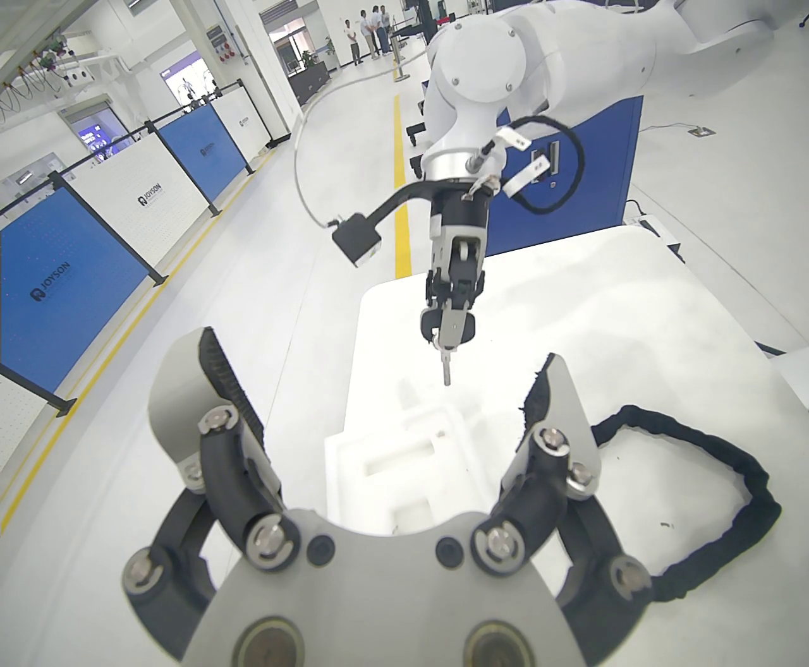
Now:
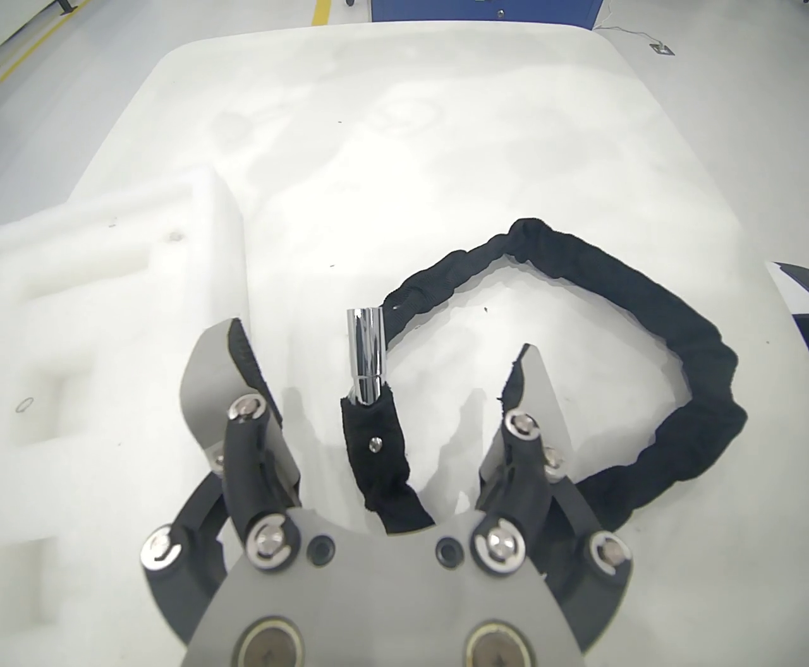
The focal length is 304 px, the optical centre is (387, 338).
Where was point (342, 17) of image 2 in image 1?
hidden
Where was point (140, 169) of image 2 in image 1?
[386, 383]
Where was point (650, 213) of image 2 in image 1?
[709, 377]
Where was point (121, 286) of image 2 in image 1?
[423, 463]
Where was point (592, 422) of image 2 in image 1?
[696, 519]
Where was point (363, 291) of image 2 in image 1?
hidden
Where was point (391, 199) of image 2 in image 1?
hidden
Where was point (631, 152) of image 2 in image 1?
[687, 332]
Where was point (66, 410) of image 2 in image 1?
[421, 531]
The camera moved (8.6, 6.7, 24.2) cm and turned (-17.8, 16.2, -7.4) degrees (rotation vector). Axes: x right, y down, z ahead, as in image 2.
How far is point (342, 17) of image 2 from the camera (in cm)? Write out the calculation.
Match in image 1: hidden, so can't triangulate
Depth ≈ 167.4 cm
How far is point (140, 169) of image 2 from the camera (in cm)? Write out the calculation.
Match in image 1: (386, 383)
Lens distortion: too large to triangulate
Depth ≈ 27.5 cm
